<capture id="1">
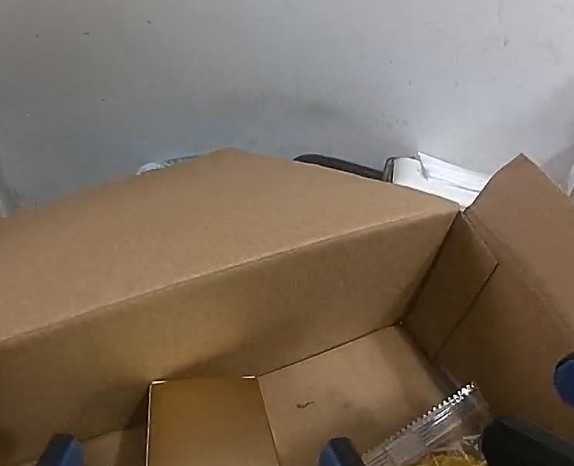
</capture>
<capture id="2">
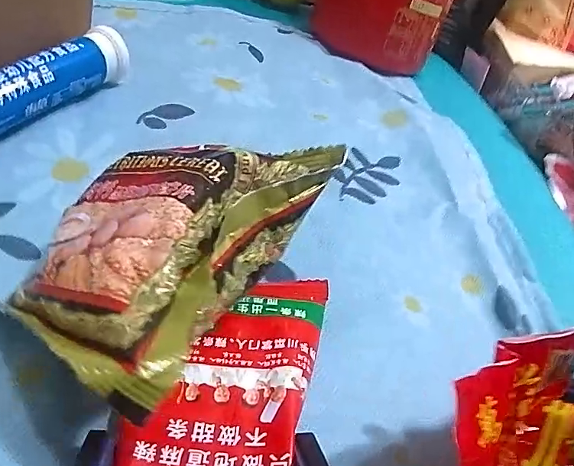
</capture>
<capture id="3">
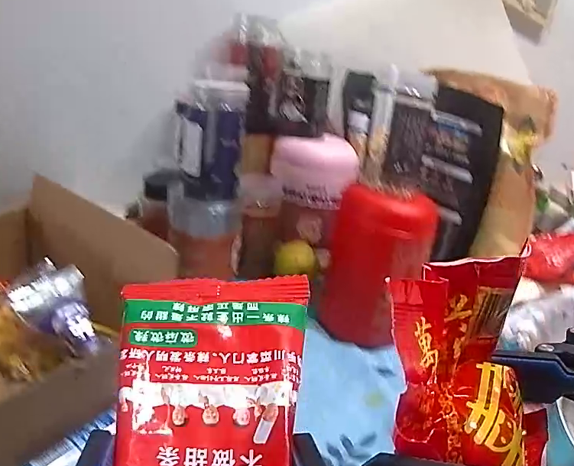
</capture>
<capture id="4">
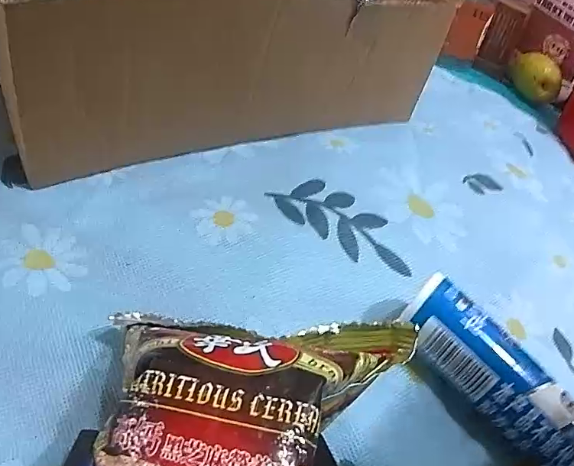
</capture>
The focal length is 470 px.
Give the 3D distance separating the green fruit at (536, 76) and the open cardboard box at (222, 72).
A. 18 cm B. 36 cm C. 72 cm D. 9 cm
B
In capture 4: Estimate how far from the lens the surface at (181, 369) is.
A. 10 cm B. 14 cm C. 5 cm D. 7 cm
A
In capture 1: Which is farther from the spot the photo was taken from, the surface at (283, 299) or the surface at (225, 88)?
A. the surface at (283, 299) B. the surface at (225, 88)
B
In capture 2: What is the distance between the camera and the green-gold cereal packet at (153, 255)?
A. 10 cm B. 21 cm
A
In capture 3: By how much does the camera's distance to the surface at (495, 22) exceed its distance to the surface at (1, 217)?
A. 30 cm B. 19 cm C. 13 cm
B
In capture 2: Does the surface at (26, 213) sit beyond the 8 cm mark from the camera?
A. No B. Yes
B
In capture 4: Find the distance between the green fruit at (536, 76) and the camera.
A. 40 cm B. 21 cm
A
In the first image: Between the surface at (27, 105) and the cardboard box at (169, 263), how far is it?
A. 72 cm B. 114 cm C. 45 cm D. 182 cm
C
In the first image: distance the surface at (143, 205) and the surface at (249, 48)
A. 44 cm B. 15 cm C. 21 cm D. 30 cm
C
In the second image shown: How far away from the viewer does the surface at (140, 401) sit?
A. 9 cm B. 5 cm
A
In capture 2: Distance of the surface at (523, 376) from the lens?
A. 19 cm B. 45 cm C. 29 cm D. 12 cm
D
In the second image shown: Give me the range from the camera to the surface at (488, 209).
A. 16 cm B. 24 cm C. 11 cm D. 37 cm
B
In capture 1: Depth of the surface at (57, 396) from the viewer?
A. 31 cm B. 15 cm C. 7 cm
B
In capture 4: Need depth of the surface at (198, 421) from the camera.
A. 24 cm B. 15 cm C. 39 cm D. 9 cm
D
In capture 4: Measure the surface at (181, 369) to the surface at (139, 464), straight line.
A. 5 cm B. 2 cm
B
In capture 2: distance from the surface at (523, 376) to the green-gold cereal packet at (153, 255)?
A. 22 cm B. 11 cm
B
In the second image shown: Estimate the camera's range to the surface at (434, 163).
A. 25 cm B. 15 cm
A
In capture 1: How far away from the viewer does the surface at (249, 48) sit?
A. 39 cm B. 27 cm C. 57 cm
A
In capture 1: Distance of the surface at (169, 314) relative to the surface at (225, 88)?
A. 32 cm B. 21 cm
A
